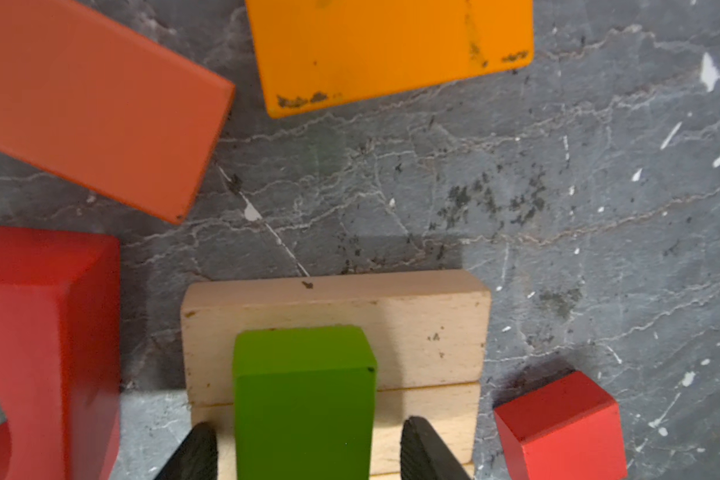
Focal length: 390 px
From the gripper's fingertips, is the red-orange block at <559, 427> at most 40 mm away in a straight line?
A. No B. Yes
A
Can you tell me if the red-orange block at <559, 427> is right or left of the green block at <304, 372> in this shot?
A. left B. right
B
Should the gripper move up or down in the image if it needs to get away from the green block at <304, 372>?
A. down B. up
A
